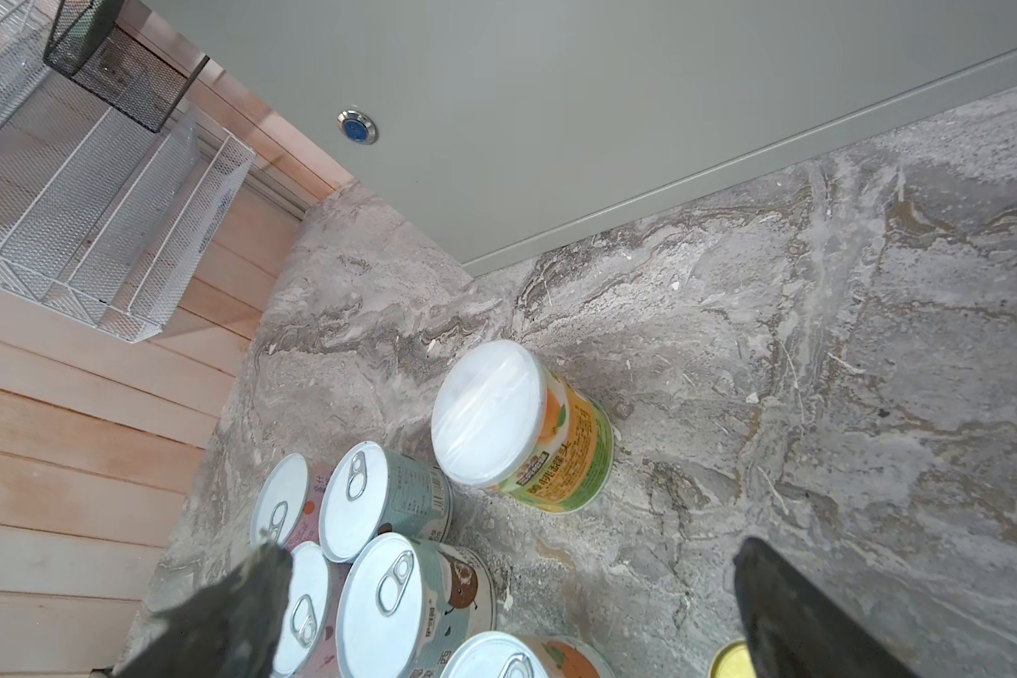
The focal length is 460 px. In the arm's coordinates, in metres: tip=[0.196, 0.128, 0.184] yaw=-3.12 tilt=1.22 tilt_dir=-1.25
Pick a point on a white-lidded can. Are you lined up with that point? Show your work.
White-lidded can: at (509, 677)
Going straight down, the gripper lands at: (751, 618)
Gap right in the image ≈ -0.090 m
Gap up in the image ≈ -0.018 m
Image right, in the arm's axes = (cos(yaw), sin(yaw)) = (cos(-3.12), sin(-3.12)) = (-1.000, -0.022)
Image up, in the arm's axes = (-sin(yaw), cos(yaw)) = (0.022, -1.000)
Move = gap right × image right + gap up × image up = -0.090 × (-1.000, -0.022) + (-0.018) × (0.022, -1.000) = (0.090, 0.020) m
Target = tip + move = (0.196, 0.128) + (0.090, 0.020) = (0.286, 0.148) m
Length of the move = √(0.090² + 0.020²) = 0.092 m
Lined up (within 0.02 m)? 0.092 ≥ 0.02, so no
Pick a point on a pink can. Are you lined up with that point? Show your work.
Pink can: at (287, 515)
Going straight down, the gripper lands at: (751, 618)
Gap right in the image ≈ -0.311 m
Gap up in the image ≈ 0.080 m
Image right, in the arm's axes = (cos(yaw), sin(yaw)) = (cos(-3.12), sin(-3.12)) = (-1.000, -0.022)
Image up, in the arm's axes = (-sin(yaw), cos(yaw)) = (0.022, -1.000)
Move = gap right × image right + gap up × image up = -0.311 × (-1.000, -0.022) + 0.080 × (0.022, -1.000) = (0.313, -0.073) m
Target = tip + move = (0.196, 0.128) + (0.313, -0.073) = (0.509, 0.055) m
Length of the move = √(0.313² + (-0.073)²) = 0.321 m
Lined up (within 0.02 m)? 0.321 ≥ 0.02, so no
